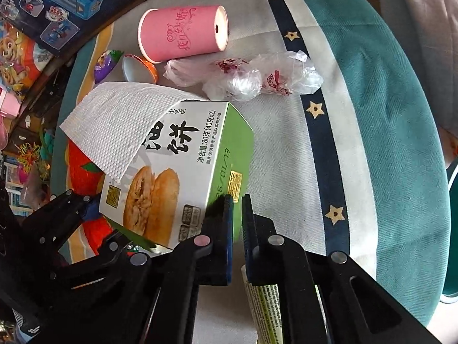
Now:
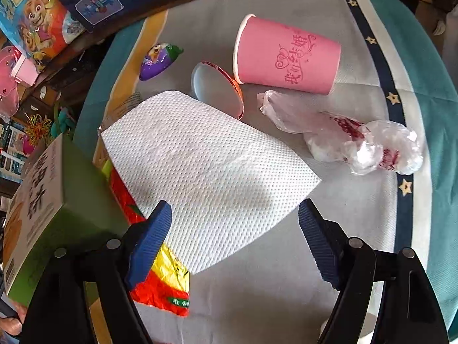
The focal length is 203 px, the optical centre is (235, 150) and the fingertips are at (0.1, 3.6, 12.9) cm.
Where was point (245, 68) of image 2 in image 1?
[151, 50]
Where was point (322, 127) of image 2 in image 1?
[208, 73]
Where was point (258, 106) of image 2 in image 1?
[163, 74]
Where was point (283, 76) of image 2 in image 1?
[177, 46]
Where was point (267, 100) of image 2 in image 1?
[169, 68]
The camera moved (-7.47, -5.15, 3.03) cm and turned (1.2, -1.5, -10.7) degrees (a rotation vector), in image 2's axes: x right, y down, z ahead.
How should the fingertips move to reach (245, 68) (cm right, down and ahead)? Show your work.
In image 1: (151, 50)
Lens distortion: too large to triangulate
Depth by eye ≈ 16.3 cm
Right of the camera ≈ 0.9 cm
Down from the camera ≈ -7.0 cm
From the fingertips = (right, down, depth) - fingertips = (0.9, -7.0, 16.3) - (0.1, 3.6, 12.9) = (0.8, -10.6, 3.4) cm
Would the fingertips close on that exact spot? no
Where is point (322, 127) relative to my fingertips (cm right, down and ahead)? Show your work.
In image 1: (208, 73)
Lens distortion: too large to triangulate
Depth by eye ≈ 14.6 cm
Right of the camera ≈ 6.7 cm
Down from the camera ≈ -1.8 cm
From the fingertips = (right, down, depth) - fingertips = (6.7, -1.8, 14.6) - (0.1, 3.6, 12.9) = (6.6, -5.4, 1.7) cm
Would the fingertips close on that exact spot? no
